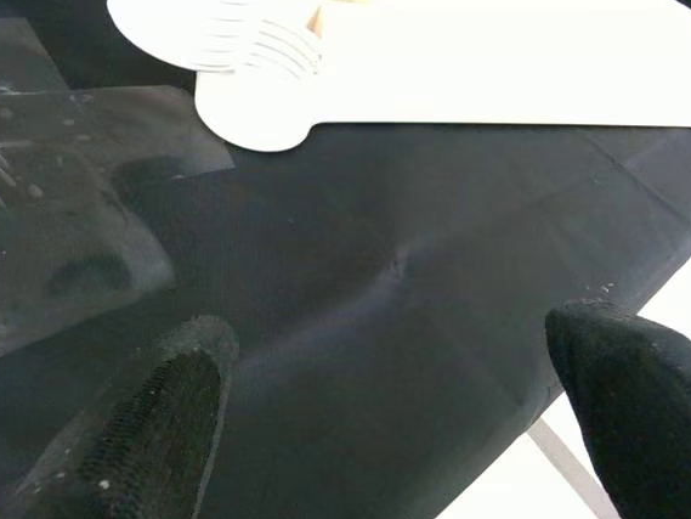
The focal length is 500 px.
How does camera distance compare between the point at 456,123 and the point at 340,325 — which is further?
the point at 456,123

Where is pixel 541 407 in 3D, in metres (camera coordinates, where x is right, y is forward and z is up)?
(0.083, 0.205, -0.063)

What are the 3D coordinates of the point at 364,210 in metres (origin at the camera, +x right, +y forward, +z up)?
(0.009, 0.243, 0.024)

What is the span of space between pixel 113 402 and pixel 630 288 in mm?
285

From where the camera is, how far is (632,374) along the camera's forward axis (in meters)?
0.07

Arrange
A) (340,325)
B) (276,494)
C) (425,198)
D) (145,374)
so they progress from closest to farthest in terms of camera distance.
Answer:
1. (145,374)
2. (276,494)
3. (340,325)
4. (425,198)

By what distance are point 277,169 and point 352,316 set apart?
0.08m

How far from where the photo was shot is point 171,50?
0.19 m

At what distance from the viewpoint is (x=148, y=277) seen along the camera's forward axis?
0.615 feet

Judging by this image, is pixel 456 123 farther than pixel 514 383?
Yes

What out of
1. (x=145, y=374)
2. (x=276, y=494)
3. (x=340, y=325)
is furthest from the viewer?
(x=340, y=325)

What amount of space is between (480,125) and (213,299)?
218 millimetres

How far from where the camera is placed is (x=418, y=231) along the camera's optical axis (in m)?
0.25

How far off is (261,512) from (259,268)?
92 millimetres

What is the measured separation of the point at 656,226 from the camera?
12.77 inches

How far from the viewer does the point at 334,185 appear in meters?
0.25

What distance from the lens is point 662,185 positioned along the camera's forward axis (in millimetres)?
362

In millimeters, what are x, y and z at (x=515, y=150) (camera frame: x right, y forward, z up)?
(111, 321, 71)

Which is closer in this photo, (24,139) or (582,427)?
(582,427)

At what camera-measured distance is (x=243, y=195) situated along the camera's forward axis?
0.738ft

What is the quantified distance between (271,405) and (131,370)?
101 millimetres

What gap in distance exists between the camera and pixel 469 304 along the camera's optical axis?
0.23 metres

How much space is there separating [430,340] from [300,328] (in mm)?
56
